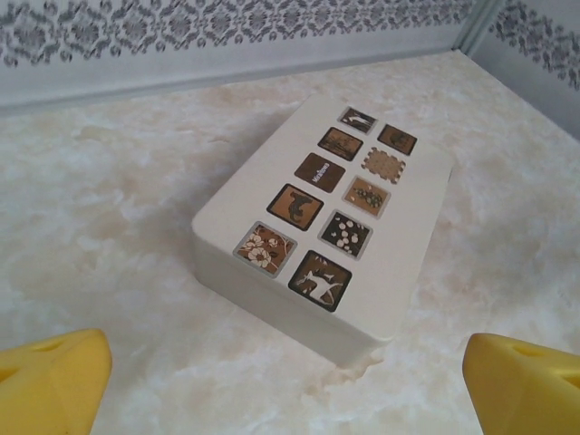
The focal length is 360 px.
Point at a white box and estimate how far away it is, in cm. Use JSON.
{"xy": [343, 307], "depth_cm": 25.9}
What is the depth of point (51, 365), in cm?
7.3
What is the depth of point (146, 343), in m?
0.300
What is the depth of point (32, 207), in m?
0.360
